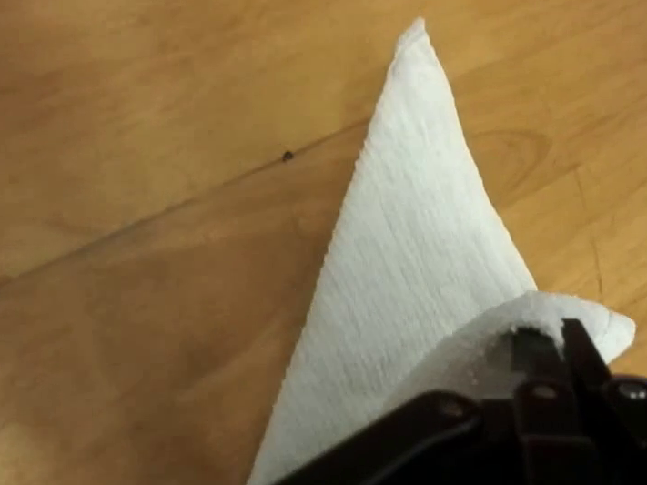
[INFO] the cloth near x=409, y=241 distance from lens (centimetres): 33
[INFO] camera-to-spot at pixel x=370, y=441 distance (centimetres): 11
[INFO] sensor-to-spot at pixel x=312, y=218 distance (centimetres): 33
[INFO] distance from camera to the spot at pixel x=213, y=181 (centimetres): 33
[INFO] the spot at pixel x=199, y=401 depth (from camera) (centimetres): 31
